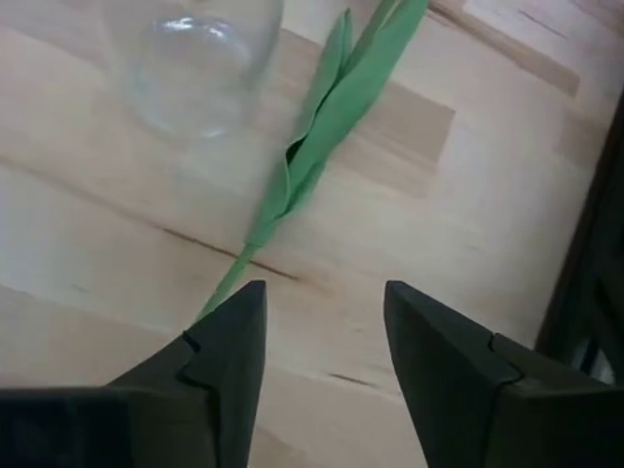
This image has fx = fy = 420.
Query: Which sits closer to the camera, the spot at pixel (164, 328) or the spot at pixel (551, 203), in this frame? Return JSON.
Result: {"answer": "spot at pixel (164, 328)"}
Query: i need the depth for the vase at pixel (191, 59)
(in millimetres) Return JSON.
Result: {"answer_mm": 163}
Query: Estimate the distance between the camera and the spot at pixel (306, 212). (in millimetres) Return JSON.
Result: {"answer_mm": 180}
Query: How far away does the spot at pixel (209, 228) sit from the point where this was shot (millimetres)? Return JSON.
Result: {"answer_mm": 169}
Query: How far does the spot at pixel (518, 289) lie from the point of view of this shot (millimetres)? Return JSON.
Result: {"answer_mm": 212}
